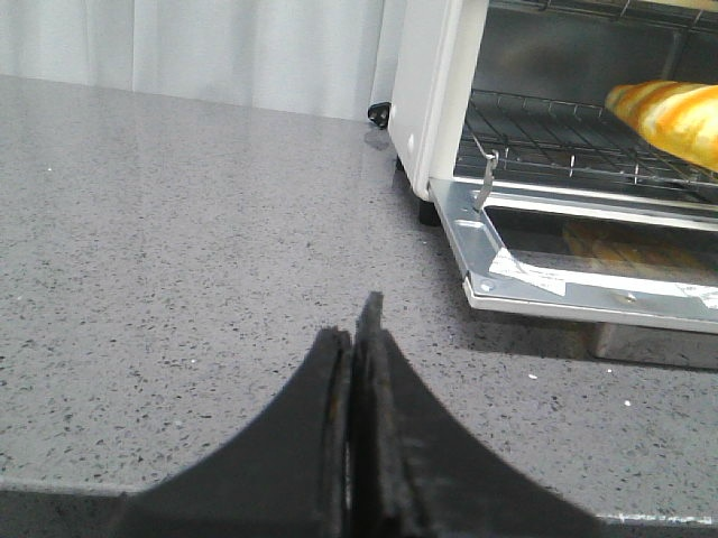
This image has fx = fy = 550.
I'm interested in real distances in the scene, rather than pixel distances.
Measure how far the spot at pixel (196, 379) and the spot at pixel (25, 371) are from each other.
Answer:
roughly 6.8 centimeters
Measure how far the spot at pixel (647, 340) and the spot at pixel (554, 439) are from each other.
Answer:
roughly 8.9 centimeters
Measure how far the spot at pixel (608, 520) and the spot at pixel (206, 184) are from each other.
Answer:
roughly 36.7 centimeters
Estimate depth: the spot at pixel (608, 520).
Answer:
About 19.4 centimeters.
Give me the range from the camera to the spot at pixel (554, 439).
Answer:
23.0 centimeters or so.
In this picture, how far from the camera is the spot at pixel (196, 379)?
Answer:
Depth: 23.5 centimeters.
